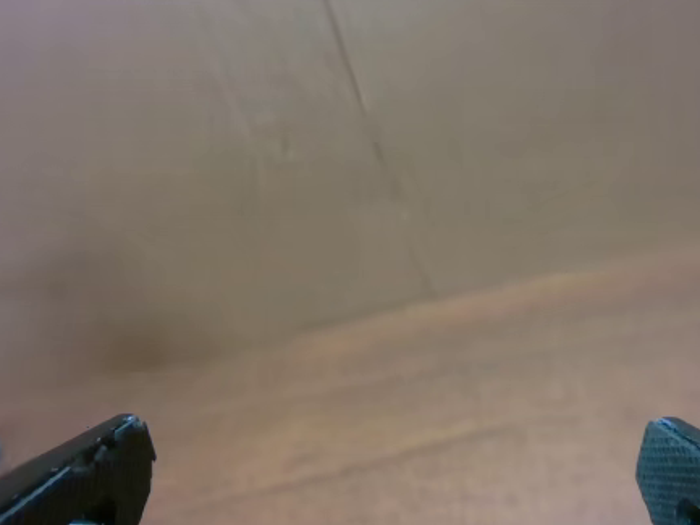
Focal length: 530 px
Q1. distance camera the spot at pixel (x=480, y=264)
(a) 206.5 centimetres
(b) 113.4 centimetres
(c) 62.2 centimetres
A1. c

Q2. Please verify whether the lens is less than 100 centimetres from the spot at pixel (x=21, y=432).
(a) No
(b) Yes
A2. b

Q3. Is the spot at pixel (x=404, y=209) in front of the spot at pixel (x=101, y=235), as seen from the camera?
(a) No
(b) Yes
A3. b

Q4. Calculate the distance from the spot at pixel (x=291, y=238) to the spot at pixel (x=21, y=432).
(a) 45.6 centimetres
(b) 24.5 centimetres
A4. a

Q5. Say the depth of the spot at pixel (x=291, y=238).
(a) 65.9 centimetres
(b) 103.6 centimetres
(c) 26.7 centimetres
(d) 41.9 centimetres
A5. a

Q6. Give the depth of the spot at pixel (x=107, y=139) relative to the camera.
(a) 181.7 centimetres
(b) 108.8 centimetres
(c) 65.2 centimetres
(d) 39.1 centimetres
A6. c

